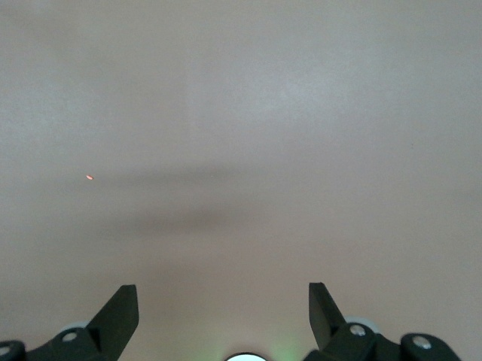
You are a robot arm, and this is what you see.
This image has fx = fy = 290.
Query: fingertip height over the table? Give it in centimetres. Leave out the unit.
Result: 47.6
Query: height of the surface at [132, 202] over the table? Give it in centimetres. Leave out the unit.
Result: 0.0
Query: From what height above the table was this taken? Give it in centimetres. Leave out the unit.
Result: 62.4
